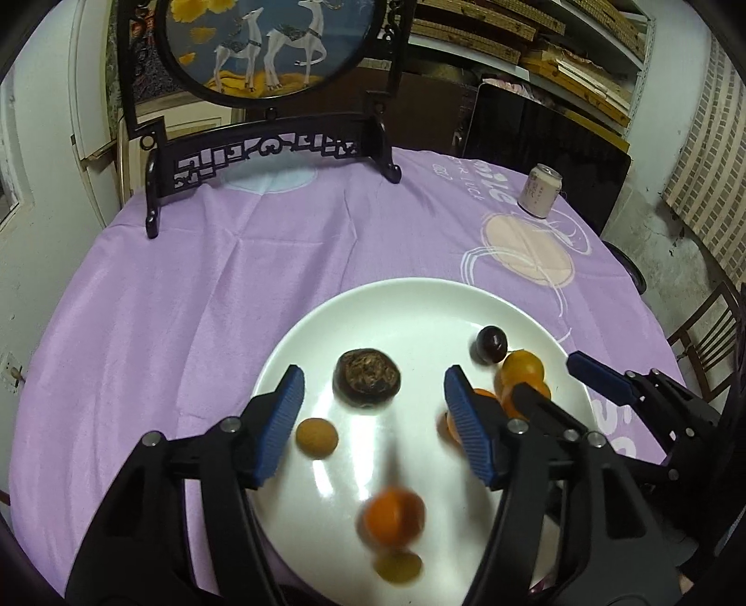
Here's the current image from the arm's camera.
**Question:** Check whether the camera can see a white plate. Write 1 for yes and 0 for no.
**Answer:** 1

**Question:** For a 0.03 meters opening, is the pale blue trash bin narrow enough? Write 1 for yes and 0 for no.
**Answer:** I'd need a view that shows the pale blue trash bin, and this one doesn't.

**Question:** Where in the image can you see a blurred orange fruit?
**Answer:** <394, 515>

